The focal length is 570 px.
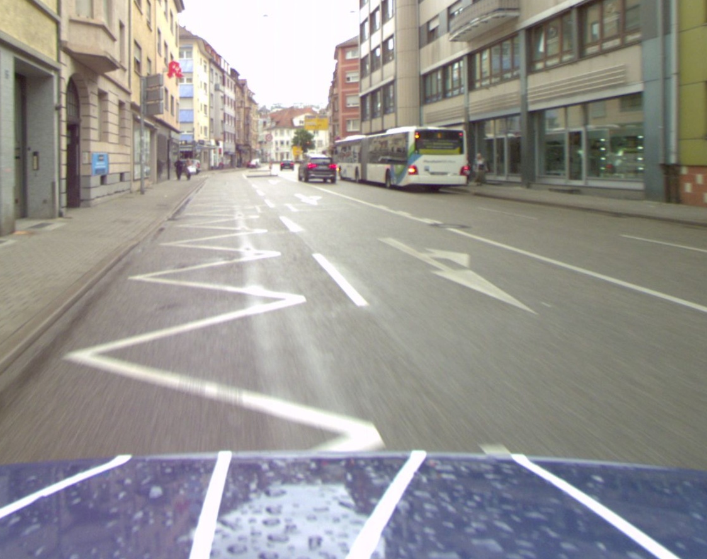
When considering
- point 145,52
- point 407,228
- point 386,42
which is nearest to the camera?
point 407,228

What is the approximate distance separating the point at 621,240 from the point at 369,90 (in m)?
36.9

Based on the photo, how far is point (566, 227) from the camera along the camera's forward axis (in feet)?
46.4

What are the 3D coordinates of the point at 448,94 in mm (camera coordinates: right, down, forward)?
(5312, -10858, 34457)

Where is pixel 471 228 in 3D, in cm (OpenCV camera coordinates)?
(235, -116, 1317)

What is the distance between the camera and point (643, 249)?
11.1 meters

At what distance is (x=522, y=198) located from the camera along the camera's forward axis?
73.2 feet

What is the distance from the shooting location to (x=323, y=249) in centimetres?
1022

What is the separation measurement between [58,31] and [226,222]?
20.6ft

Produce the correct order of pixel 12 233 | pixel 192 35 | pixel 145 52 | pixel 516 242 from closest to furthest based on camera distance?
pixel 12 233 → pixel 516 242 → pixel 145 52 → pixel 192 35

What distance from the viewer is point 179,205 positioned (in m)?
18.3

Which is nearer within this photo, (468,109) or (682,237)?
(682,237)

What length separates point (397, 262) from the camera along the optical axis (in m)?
9.24

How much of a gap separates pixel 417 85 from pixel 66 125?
2941 cm

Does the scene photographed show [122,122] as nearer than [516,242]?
No

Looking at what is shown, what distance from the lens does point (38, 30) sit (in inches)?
412

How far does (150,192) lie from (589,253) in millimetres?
18669

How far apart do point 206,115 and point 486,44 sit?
4641cm

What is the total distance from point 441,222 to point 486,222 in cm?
121

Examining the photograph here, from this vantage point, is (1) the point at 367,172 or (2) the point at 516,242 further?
(1) the point at 367,172

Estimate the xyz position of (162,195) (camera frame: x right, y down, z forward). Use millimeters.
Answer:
(-8077, -3381, 22731)

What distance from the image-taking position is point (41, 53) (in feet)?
35.4

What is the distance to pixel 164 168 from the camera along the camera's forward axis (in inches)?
1326
